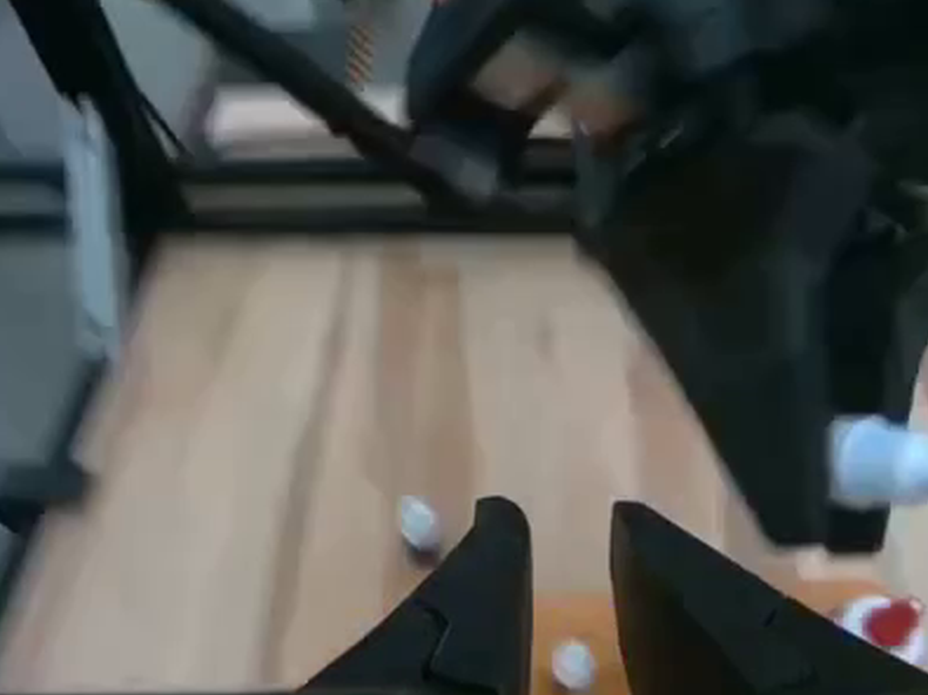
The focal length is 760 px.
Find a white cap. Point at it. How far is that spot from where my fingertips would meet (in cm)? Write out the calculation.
Where the fingertips would meet: pixel (573, 529), depth: about 10.9 cm
White cap: pixel (896, 470), depth: about 14.1 cm
Ahead = object depth - fingertip depth = 14.1 - 10.9 = 3.2 cm
Right of the fingertips: about 6.3 cm
Down from the fingertips: about -0.5 cm
Total distance = sqrt(ahead^2 + right^2 + down^2) = sqrt(3.2^2 + 6.3^2 + (-0.5)^2) = 7.1 cm
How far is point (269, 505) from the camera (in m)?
0.418
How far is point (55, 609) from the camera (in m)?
0.386
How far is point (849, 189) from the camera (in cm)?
14.9
